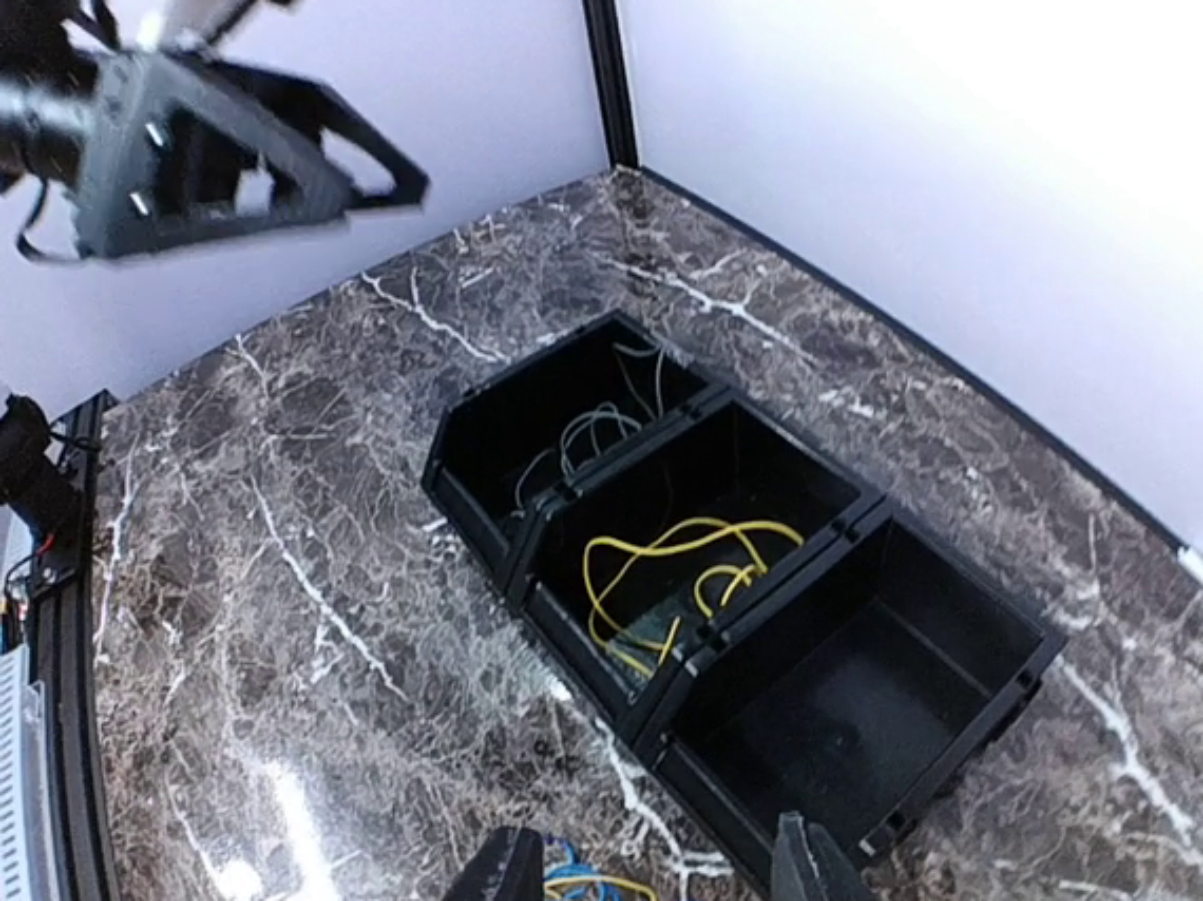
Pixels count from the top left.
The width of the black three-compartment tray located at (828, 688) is 180 mm.
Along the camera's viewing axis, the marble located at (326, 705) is 405 mm out.
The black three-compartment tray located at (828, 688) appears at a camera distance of 378 mm.
